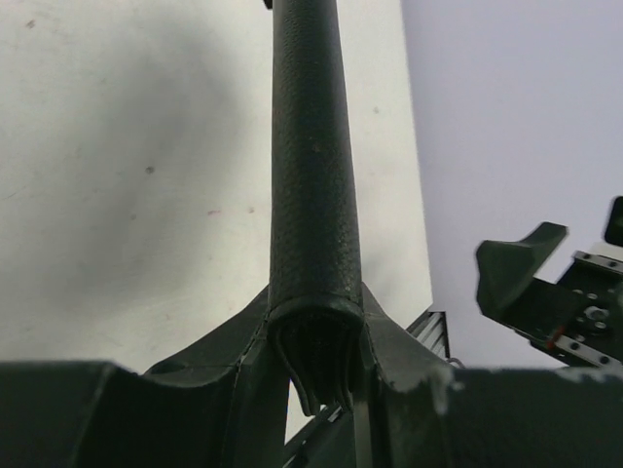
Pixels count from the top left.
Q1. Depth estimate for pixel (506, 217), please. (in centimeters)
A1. ~71.5 cm

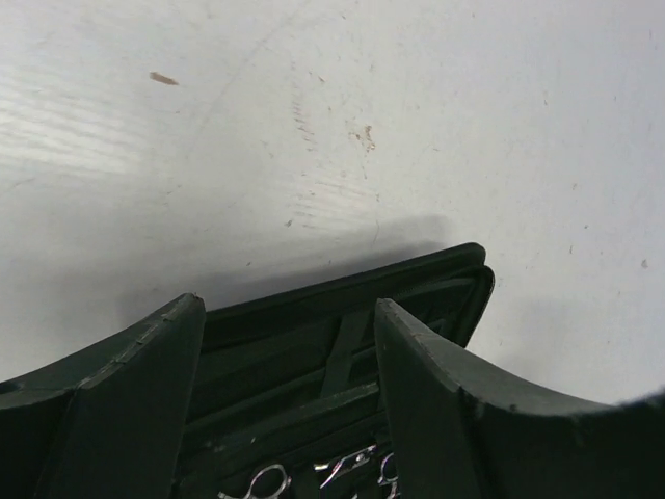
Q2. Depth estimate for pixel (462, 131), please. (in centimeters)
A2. ~32.8 cm

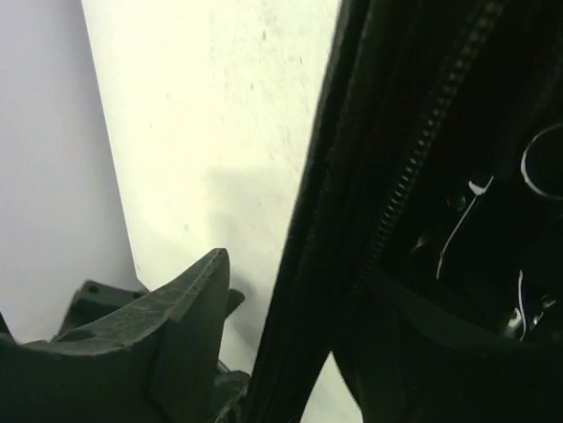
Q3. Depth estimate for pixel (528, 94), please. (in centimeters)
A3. ~11.9 cm

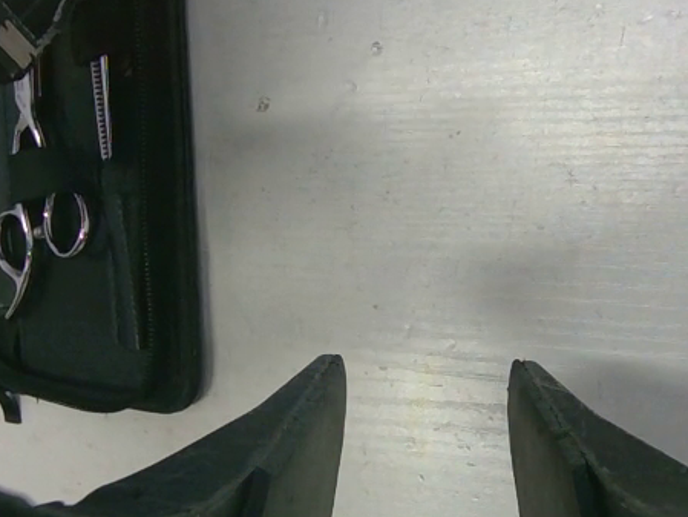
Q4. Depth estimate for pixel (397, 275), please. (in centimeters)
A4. ~19.8 cm

